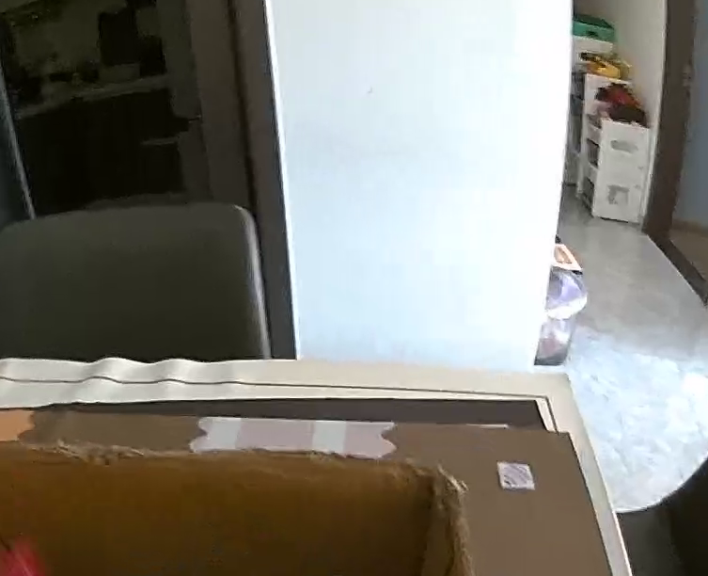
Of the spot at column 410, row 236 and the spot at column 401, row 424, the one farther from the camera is the spot at column 410, row 236.
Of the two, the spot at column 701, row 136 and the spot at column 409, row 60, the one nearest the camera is the spot at column 409, row 60.
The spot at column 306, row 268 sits 1.34 m from the camera.
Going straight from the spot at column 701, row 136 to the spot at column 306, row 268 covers 2.64 m.
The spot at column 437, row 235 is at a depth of 1.29 m.
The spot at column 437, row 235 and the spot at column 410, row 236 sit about 0.06 m from each other.
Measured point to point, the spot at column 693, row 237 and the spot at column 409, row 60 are 2.61 m apart.
